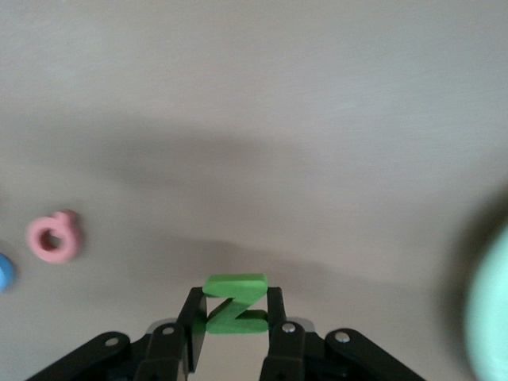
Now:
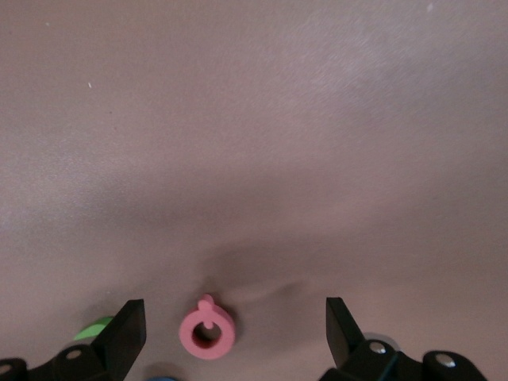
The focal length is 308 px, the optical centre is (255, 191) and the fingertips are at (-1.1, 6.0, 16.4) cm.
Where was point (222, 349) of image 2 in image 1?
[59, 258]
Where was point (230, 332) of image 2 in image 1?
[73, 249]
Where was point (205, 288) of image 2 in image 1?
[71, 206]
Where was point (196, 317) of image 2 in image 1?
[50, 222]
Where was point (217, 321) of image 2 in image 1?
[66, 235]
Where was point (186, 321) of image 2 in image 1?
[38, 220]
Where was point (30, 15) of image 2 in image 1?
out of view
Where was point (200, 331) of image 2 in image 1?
[47, 235]
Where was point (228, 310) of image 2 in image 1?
[81, 233]
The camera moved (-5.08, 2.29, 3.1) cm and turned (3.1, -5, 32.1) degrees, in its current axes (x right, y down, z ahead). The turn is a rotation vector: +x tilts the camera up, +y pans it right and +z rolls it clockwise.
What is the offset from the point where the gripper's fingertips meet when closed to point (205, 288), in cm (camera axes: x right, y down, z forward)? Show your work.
In image 1: (71, 206)
Lens distortion: small
With the camera's turn undone = (71, 206) rotated by (-3.1, 5, -32.1) degrees = (141, 306)
Disparity in x = 141 - 205 = -64 px
Pixels from centre = 141 - 255 = -114 px
Depth = (focal length × move right - pixels from centre × move ahead) / disparity = (308 × (-5.08) - (-114) × 3.1) / (-64) = (-1564.64 - (-353.4)) / (-64) = -1211.24 / (-64) = 18.9 cm
Right of the camera = (x - centre x) × depth / focal length = (205 - 255) × 18.9 / 308 = -3.1 cm
Down from the camera = (y - centre y) × depth / focal length = (288 - 191) × 18.9 / 308 = 6.0 cm
Offset = (right, down, depth) - fingertips = (-3.1, 6.0, 18.9) - (-1.1, 6.0, 16.4) = (-2.0, 0.0, 2.5) cm
Would closing now pinch that exact spot? no
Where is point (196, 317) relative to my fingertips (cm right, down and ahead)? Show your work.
In image 1: (50, 222)
Lens distortion: small
With the camera's turn undone = (50, 222) rotated by (-3.1, 5, -32.1) degrees = (132, 330)
Disparity in x = 132 - 196 = -64 px
Pixels from centre = 132 - 255 = -123 px
Depth = (focal length × move right - pixels from centre × move ahead) / disparity = (308 × (-5.08) - (-123) × 3.1) / (-64) = (-1564.64 - (-381.3)) / (-64) = -1183.34 / (-64) = 18.5 cm
Right of the camera = (x - centre x) × depth / focal length = (196 - 255) × 18.5 / 308 = -3.5 cm
Down from the camera = (y - centre y) × depth / focal length = (317 - 191) × 18.5 / 308 = 7.6 cm
Offset = (right, down, depth) - fingertips = (-3.5, 7.6, 18.5) - (-1.1, 6.0, 16.4) = (-2.4, 1.6, 2.1) cm
Would closing now pinch that exact spot? no
